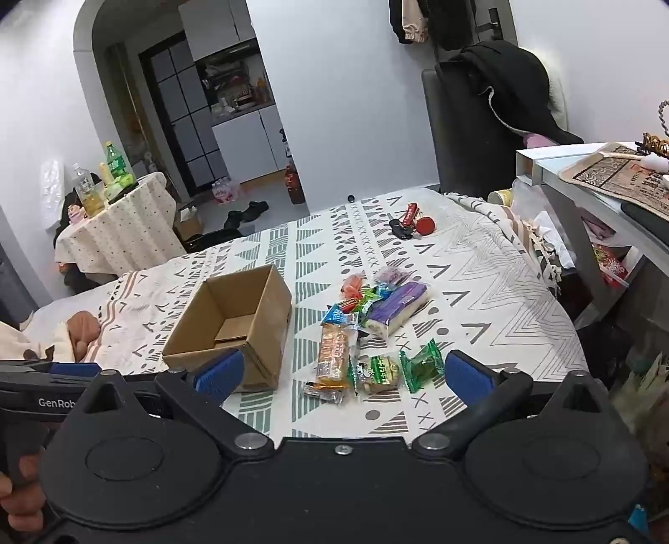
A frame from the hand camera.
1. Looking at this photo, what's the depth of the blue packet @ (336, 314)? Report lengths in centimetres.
47.3
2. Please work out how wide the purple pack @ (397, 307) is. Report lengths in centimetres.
4.5
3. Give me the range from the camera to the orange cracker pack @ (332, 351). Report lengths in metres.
0.395
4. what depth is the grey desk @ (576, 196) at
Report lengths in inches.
10.2
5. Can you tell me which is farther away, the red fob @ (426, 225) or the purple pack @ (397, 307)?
red fob
